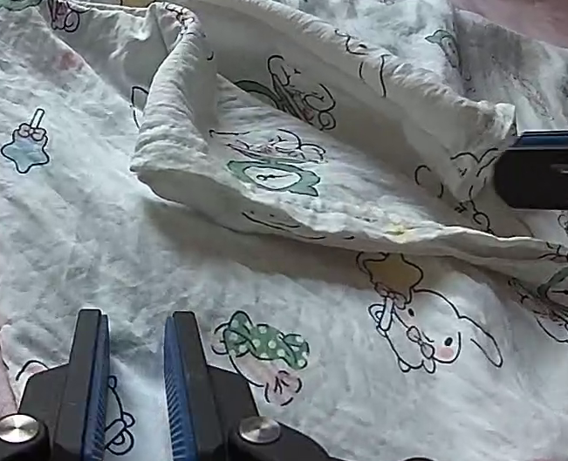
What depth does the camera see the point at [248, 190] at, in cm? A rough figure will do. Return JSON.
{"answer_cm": 15}
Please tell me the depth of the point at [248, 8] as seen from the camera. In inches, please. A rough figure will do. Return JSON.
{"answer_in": 8}
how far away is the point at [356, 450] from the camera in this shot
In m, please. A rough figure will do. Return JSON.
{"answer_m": 0.12}
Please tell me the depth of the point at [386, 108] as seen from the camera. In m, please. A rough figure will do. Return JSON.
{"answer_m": 0.20}
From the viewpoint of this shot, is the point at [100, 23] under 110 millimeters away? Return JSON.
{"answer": false}
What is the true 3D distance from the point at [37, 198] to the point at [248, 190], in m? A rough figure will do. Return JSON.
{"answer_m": 0.06}
